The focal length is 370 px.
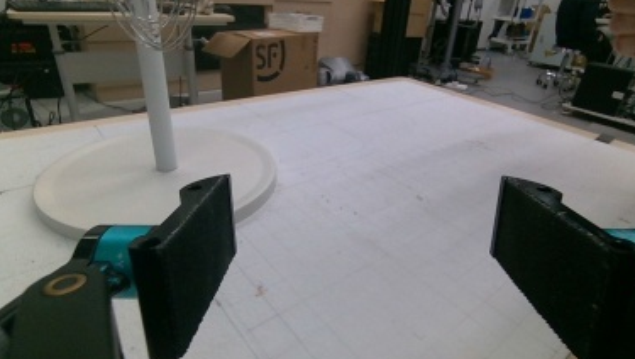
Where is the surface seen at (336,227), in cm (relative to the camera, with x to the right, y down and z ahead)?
(1.6, 4.1, 31.2)

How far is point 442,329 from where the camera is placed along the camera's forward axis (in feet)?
0.741

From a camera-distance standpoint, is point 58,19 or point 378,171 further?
point 58,19

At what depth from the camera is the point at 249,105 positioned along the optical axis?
57.7 cm

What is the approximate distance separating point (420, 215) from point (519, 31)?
16.382 ft

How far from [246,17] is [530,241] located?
2919mm

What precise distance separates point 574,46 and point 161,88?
3.777 m

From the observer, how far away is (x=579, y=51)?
3105 mm

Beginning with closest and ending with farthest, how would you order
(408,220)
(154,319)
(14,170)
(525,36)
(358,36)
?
(154,319) → (408,220) → (14,170) → (358,36) → (525,36)

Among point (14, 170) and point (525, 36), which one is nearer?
point (14, 170)

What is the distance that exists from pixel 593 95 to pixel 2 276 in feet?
11.223

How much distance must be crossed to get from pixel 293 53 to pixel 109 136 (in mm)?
1742

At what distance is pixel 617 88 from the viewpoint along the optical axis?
8.444 feet

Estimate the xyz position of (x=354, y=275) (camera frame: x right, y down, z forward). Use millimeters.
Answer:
(27, 69, 263)

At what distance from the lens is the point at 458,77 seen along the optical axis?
139.46 inches

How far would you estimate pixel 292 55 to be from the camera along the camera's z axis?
6.749 ft

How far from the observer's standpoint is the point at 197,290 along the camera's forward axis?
0.259 ft

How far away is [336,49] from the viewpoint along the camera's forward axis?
326.3cm

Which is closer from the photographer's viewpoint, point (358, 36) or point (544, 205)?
point (544, 205)

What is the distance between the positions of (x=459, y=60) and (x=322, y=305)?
3.878 meters

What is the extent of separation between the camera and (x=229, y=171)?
0.366 m

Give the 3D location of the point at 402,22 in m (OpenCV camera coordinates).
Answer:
(0.387, -0.715, 1.662)

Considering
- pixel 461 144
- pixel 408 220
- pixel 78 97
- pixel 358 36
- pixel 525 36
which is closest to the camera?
pixel 408 220
